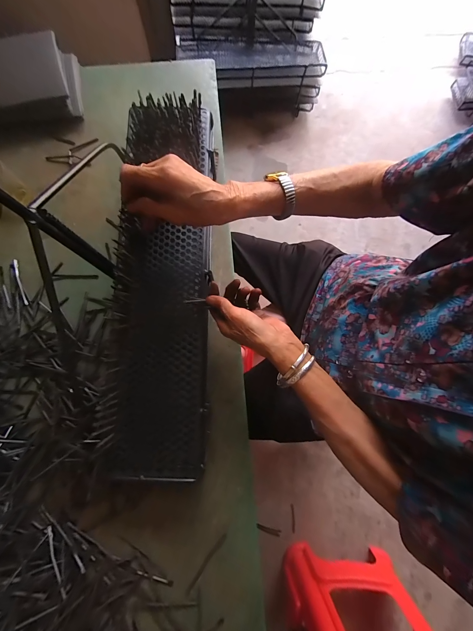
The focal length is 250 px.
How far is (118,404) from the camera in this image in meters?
0.367

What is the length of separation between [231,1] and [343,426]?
161.8 cm

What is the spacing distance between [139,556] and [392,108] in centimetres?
210.6

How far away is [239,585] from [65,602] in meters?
0.251

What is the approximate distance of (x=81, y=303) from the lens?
1.519 ft

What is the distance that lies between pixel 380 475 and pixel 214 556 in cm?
30.2

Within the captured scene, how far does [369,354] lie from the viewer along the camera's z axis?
12.76 inches

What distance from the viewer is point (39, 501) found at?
0.389 meters

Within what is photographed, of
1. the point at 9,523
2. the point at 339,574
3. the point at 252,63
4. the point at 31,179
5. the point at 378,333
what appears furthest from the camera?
the point at 252,63

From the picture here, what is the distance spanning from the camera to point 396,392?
0.267 metres

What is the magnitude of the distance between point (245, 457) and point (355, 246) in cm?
111.4

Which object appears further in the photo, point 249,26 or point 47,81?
point 249,26

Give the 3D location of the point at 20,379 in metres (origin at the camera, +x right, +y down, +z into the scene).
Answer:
(-0.379, 0.111, 0.436)

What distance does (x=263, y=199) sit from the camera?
12.40 inches

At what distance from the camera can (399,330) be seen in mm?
289

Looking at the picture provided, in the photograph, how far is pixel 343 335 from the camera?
0.389 metres

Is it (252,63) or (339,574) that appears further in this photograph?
(252,63)

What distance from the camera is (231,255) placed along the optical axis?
485 mm

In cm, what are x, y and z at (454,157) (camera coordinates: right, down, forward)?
(20.4, -14.8, 23.3)

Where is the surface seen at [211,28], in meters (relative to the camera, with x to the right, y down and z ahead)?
(-0.114, -1.299, 1.128)

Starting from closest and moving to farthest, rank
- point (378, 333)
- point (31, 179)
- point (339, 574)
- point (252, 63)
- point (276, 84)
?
point (378, 333), point (31, 179), point (339, 574), point (276, 84), point (252, 63)

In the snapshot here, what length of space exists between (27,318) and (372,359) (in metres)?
0.571

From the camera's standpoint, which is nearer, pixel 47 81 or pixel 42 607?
pixel 42 607
